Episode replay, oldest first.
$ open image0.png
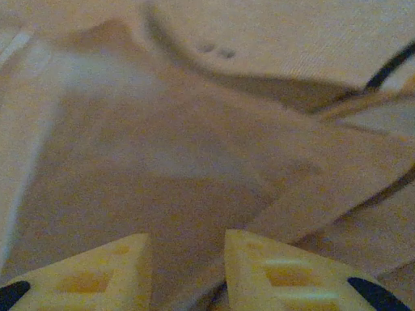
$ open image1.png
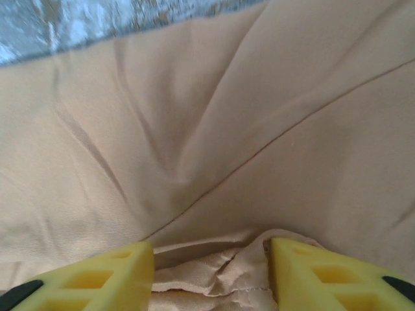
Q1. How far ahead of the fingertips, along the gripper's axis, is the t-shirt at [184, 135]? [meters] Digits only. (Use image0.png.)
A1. 0.105

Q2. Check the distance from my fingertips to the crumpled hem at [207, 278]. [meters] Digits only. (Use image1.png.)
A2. 0.016

